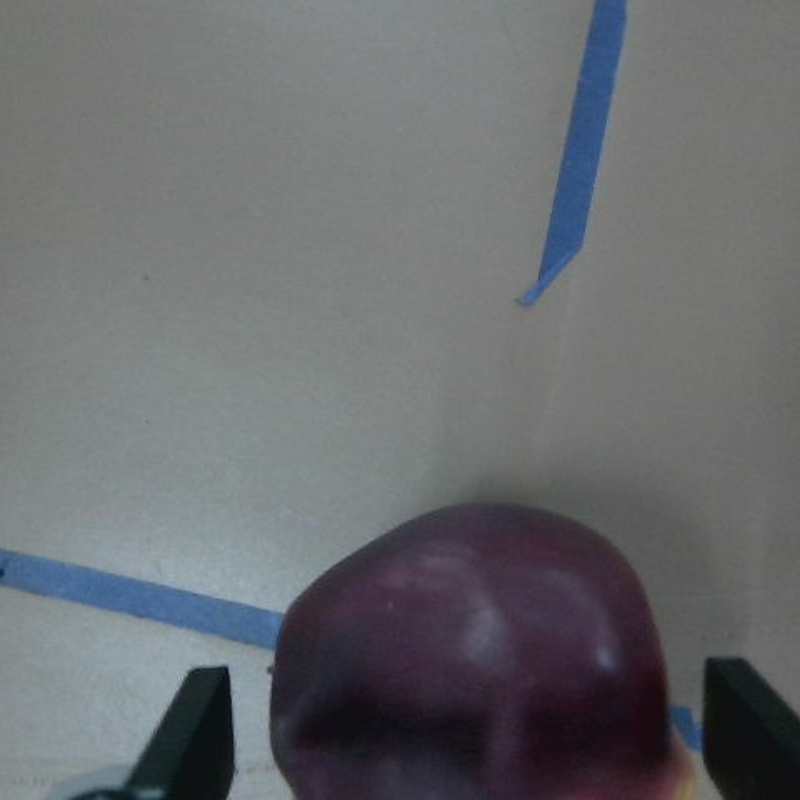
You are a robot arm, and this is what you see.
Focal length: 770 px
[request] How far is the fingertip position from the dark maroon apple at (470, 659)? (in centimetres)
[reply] 1.1 cm
